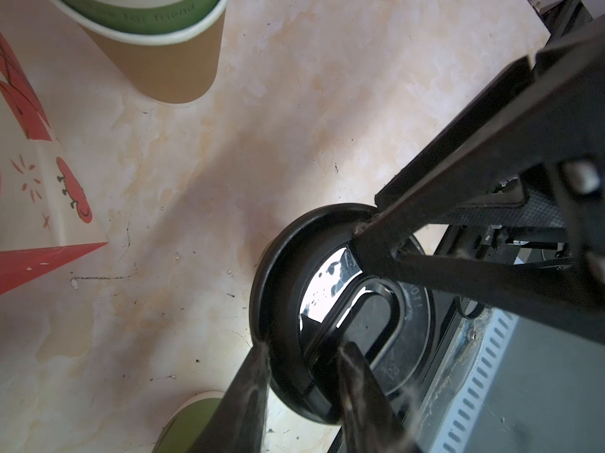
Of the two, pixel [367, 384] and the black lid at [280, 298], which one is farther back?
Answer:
black lid at [280, 298]
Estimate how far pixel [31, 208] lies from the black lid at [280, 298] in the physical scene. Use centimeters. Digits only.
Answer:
11.5
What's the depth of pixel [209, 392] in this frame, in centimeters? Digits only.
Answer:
19.7
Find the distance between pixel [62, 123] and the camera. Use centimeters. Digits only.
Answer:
17.1
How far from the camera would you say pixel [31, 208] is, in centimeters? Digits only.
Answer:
10.9
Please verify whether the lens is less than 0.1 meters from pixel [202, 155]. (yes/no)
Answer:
No.
